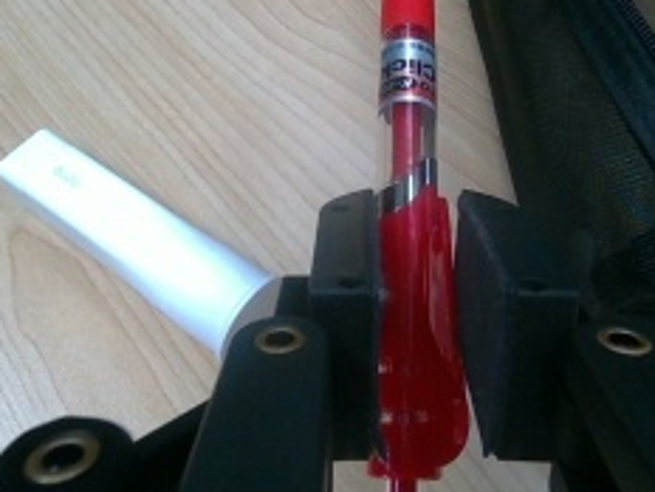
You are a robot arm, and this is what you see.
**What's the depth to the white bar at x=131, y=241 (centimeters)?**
I'd say 16.1 cm.

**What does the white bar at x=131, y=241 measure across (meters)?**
0.022 m, roughly.

